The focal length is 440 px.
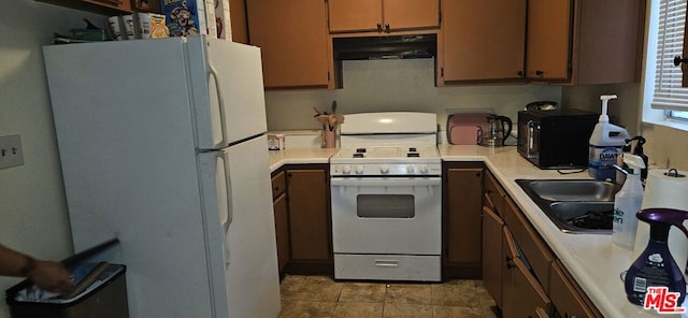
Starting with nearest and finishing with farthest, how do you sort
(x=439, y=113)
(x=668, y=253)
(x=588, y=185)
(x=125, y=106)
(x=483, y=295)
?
(x=668, y=253) < (x=125, y=106) < (x=588, y=185) < (x=483, y=295) < (x=439, y=113)

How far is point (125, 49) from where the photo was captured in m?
1.65

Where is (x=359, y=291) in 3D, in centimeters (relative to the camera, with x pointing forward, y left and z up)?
(296, -10, -88)

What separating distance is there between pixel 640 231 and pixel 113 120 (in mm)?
1760

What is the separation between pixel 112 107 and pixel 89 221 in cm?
48

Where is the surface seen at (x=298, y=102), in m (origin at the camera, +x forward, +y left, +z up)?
(3.61, 0.37, 0.46)

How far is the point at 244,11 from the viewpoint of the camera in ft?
10.5

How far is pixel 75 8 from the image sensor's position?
1836 millimetres

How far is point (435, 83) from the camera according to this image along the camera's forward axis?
3.27m

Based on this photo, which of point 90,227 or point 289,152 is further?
point 289,152

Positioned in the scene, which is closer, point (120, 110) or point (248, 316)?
point (120, 110)

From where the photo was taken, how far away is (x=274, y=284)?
2.44m

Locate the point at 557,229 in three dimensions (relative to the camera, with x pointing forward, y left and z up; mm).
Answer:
(1421, -681, -225)

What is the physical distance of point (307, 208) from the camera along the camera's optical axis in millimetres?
3053

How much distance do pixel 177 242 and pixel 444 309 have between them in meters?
1.67

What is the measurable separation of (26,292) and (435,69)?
264cm

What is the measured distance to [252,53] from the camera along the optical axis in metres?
2.15

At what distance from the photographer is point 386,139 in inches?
133

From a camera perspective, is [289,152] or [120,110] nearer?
[120,110]

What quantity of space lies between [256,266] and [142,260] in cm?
55

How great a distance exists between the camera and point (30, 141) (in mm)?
1641

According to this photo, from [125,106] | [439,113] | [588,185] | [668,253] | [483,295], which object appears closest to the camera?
[668,253]

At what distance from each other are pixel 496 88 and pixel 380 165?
1.20m
